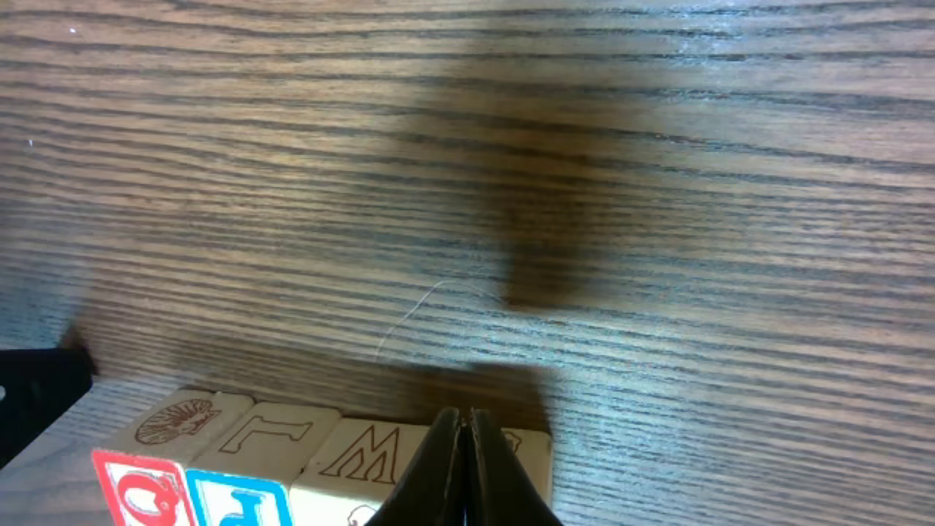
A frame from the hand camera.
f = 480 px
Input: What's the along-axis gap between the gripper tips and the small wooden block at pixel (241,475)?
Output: 11mm.
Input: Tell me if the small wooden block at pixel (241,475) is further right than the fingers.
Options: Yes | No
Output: No
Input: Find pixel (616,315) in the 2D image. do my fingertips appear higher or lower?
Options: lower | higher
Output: lower
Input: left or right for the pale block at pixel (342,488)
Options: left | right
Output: left
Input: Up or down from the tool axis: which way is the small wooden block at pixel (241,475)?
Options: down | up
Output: down
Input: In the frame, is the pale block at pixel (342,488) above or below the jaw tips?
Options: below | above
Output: below
